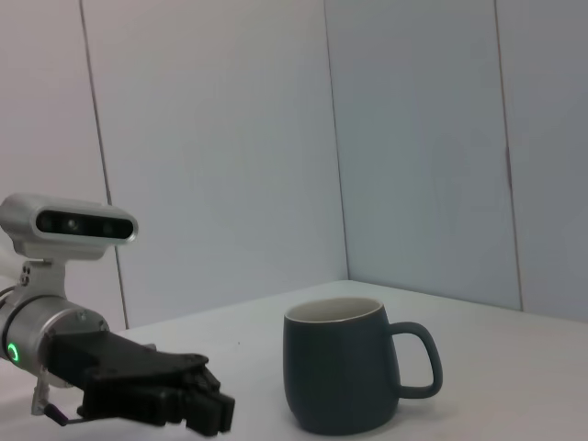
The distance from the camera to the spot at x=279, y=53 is 0.957 m.
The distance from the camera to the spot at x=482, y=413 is 0.437 m.
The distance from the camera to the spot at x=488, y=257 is 0.749 m.
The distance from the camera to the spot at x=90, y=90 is 0.808 m.
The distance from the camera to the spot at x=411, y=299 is 0.845 m.
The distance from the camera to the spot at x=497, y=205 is 0.722 m.
